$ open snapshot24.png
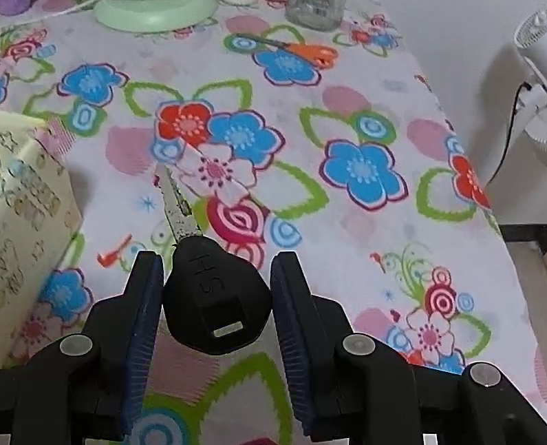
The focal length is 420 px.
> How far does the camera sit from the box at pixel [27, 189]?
From the viewpoint of this photo, the box at pixel [27, 189] is 20.8 centimetres away.
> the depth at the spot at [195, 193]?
Relative to the camera, the spot at [195, 193] sits at a depth of 31.8 centimetres.
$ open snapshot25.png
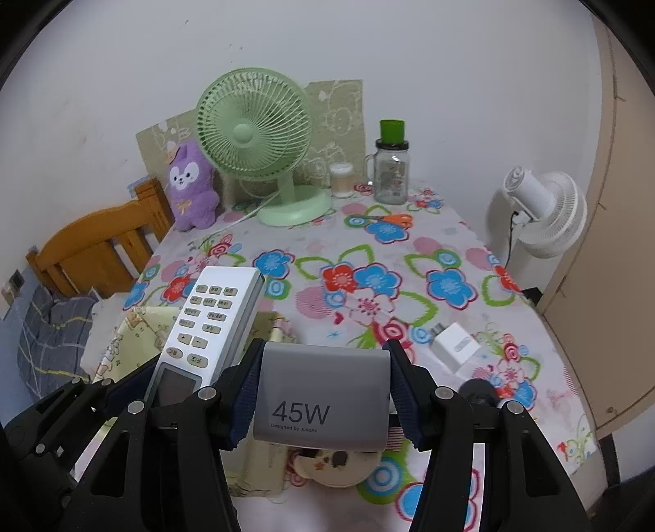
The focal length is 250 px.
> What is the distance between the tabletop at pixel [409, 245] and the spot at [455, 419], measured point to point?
The distance of the tabletop at pixel [409, 245] from the spot at [455, 419] is about 38.8 centimetres.
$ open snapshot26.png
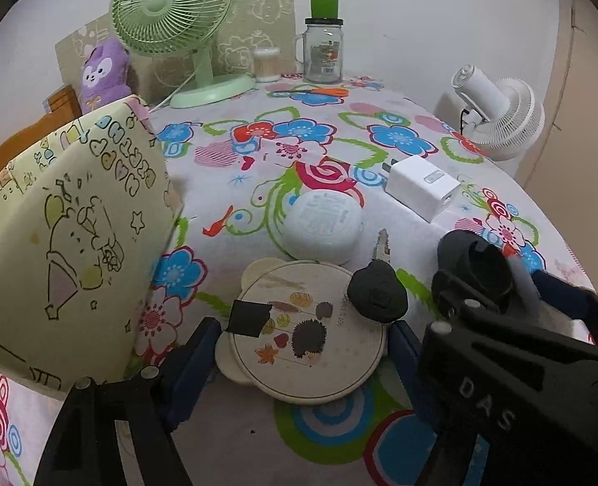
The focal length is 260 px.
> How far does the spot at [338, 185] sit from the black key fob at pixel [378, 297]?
A string stretched from the black key fob at pixel [378, 297] to the spot at [338, 185] would measure 10.9 centimetres.
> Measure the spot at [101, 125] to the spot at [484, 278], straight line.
Straight-line distance, the spot at [101, 125] to the spot at [484, 278]: 22.2 centimetres.
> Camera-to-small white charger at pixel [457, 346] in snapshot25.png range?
The small white charger at pixel [457, 346] in snapshot25.png lies at roughly 24.3 centimetres from the camera.
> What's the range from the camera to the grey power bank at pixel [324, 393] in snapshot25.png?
Relative to the camera, the grey power bank at pixel [324, 393] in snapshot25.png sits at a depth of 9.5 centimetres.
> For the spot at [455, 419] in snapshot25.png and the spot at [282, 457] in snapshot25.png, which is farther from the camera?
Of the spot at [455, 419] in snapshot25.png and the spot at [282, 457] in snapshot25.png, the camera is farther from the spot at [282, 457] in snapshot25.png.
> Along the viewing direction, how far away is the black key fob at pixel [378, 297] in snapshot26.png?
The black key fob at pixel [378, 297] in snapshot26.png sits 11.2 centimetres from the camera.
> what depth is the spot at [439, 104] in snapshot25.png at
From where the picture was taken, the spot at [439, 104] in snapshot25.png is about 48.5 centimetres away.
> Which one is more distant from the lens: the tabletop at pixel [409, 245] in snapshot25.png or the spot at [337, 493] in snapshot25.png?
Comparing how far the tabletop at pixel [409, 245] in snapshot25.png and the spot at [337, 493] in snapshot25.png are from the camera, the farther is the tabletop at pixel [409, 245] in snapshot25.png.
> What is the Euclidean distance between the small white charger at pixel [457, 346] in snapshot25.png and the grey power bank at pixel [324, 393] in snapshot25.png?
The estimated distance from the grey power bank at pixel [324, 393] in snapshot25.png to the small white charger at pixel [457, 346] in snapshot25.png is 20.9 centimetres.
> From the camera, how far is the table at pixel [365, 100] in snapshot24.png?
The depth of the table at pixel [365, 100] in snapshot24.png is 43.6 centimetres.
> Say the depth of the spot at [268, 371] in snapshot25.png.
The spot at [268, 371] in snapshot25.png has a depth from the camera of 10.2 centimetres.
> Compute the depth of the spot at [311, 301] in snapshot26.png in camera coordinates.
From where the picture was taken, the spot at [311, 301] in snapshot26.png is about 12.0 centimetres away.
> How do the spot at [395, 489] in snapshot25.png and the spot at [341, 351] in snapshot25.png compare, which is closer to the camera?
Of the spot at [395, 489] in snapshot25.png and the spot at [341, 351] in snapshot25.png, the camera is closer to the spot at [341, 351] in snapshot25.png.
